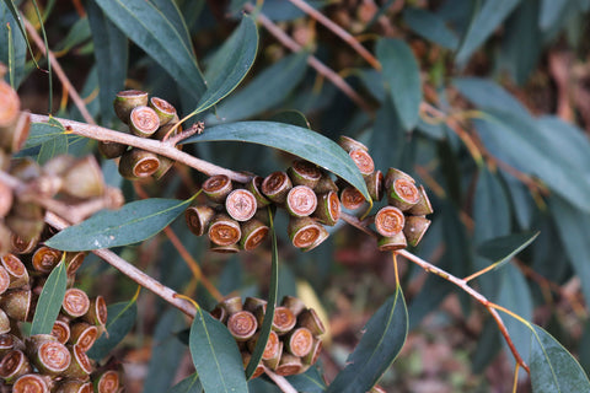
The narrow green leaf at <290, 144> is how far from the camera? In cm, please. Around 28.1 cm.
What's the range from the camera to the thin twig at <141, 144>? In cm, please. Around 28.1 cm.
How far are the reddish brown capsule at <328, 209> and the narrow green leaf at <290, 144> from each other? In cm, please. Around 2.6 cm.
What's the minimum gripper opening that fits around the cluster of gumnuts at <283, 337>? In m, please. Around 0.033 m.
